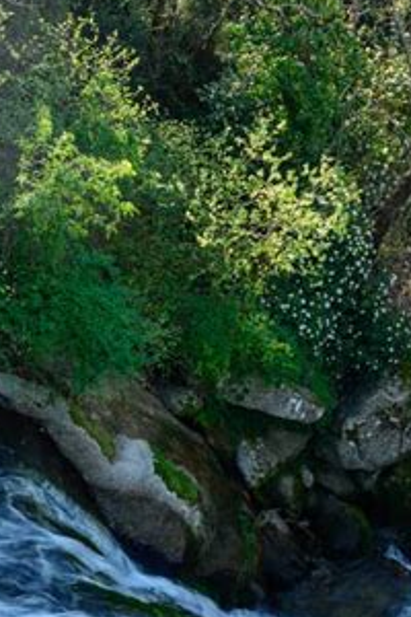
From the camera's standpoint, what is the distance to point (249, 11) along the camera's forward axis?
1664 cm

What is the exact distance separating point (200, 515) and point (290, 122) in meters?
7.21

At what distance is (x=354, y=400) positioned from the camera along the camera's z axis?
14.8 meters

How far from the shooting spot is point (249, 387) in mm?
13510

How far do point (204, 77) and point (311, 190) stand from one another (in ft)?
14.1

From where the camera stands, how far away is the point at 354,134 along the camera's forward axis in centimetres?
1577

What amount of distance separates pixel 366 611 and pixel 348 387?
3.93m

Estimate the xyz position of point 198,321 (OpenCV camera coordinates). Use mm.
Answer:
(-123, 235, 12824)

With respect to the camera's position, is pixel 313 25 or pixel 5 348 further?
pixel 313 25

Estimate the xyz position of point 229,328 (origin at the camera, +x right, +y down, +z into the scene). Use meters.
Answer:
(0.34, 0.33, 12.93)

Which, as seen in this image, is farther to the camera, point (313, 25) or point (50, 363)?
point (313, 25)

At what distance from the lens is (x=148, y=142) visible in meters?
12.7

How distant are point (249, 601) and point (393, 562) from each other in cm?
309

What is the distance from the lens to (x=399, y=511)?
1475 centimetres

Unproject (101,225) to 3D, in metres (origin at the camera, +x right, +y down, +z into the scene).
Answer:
(-1.43, -1.10, 11.70)

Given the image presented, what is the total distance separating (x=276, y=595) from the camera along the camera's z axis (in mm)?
12699

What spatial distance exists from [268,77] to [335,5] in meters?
1.76

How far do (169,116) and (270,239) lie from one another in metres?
5.03

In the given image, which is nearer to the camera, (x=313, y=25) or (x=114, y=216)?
(x=114, y=216)

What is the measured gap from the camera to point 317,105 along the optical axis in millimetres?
15251

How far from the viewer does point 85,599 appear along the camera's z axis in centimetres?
1003
